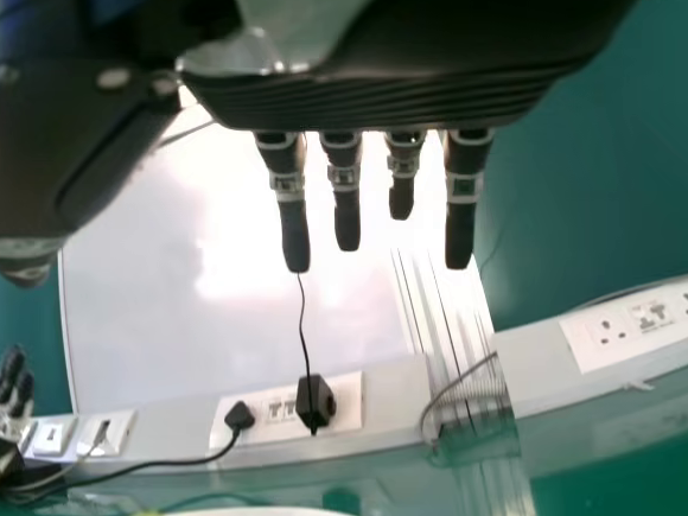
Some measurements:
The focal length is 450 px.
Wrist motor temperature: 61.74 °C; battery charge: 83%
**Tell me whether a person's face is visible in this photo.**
No

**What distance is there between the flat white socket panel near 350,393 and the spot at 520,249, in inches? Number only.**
11.5

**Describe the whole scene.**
A dark robotic hand with several fingers hangs into view from the top, in front of a bright white board and teal surfaces. Below it, a pale strip of trunking carries white power sockets, with black plugs and cables connected. Part of another dark, hand-like shape appears at the left edge.

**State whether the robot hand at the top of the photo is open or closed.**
Open, fingers extended

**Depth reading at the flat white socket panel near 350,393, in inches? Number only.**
21.4

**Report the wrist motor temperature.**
61.74 °C

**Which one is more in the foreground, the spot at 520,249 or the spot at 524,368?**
spot at 524,368

